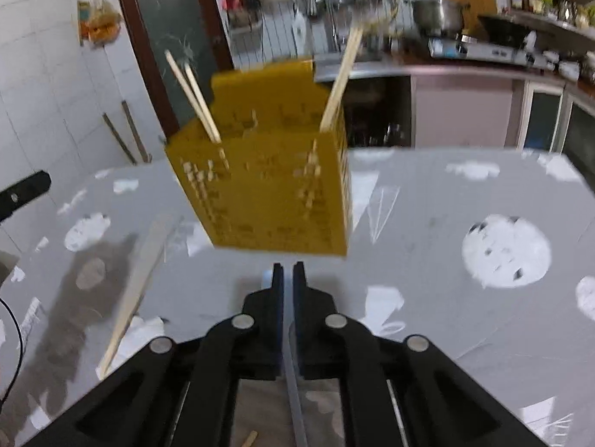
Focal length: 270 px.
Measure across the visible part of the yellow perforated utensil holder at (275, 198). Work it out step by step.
Real span ≈ 18.2 cm
Edges: (255, 69), (256, 251)
Span in pixels = √((256 − 255)² + (251 − 69)²) = 182 px
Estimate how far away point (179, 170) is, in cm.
23.1
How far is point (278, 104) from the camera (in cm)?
24.5
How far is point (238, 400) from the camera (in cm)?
15.4
